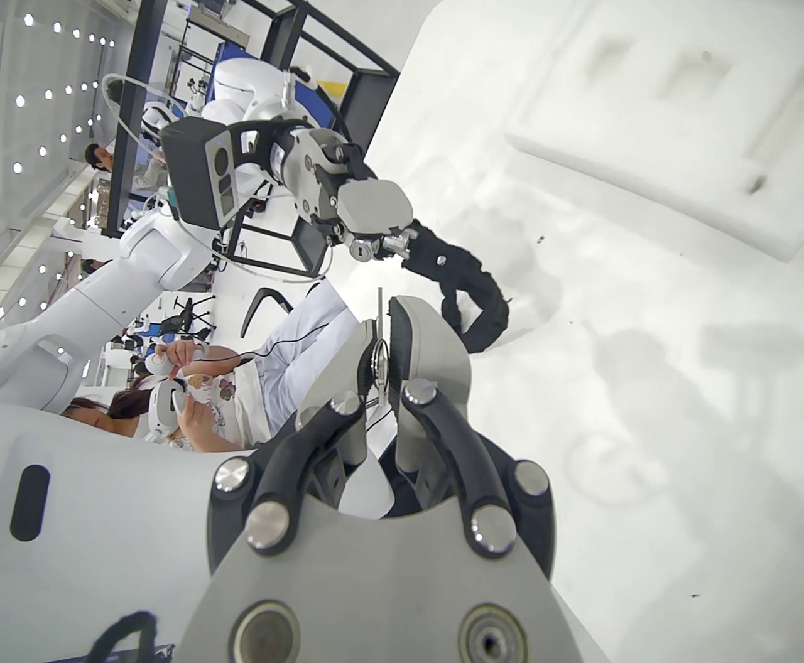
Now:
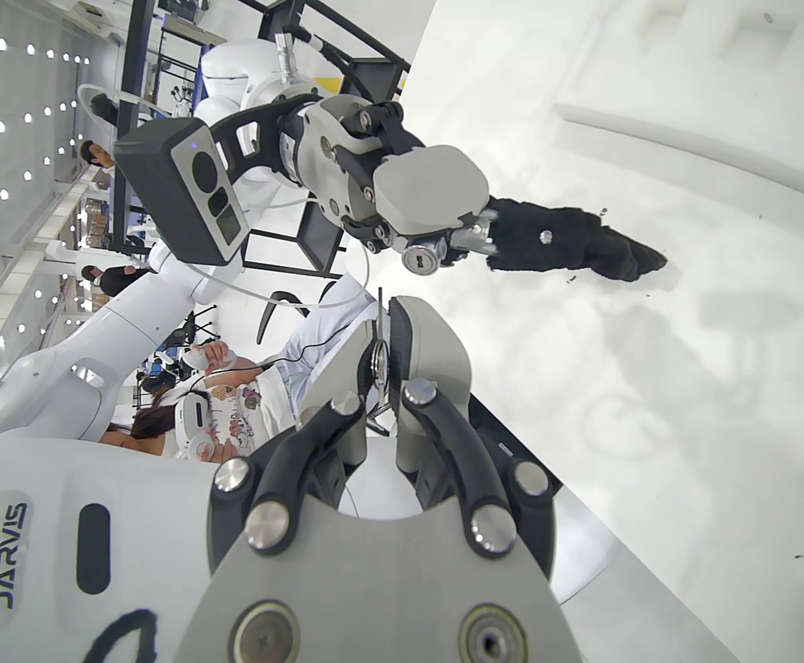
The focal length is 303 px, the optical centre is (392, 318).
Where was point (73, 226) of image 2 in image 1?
[84, 205]
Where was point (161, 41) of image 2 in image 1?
[185, 30]
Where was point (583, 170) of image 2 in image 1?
[528, 199]
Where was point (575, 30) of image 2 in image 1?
[536, 63]
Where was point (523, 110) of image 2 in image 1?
[484, 137]
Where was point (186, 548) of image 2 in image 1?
[111, 515]
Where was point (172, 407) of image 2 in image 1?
[149, 391]
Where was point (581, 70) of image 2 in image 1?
[531, 103]
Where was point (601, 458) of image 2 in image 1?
hidden
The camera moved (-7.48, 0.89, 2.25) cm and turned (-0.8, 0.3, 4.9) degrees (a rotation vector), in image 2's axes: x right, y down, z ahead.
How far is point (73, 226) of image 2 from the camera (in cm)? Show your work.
Same point in image 1: (84, 205)
Lens distortion: too large to triangulate
Depth by eye ≈ 430.8 cm
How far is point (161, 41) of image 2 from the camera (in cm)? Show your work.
Same point in image 1: (185, 30)
Lens distortion: too large to triangulate
Depth by eye ≈ 311.5 cm
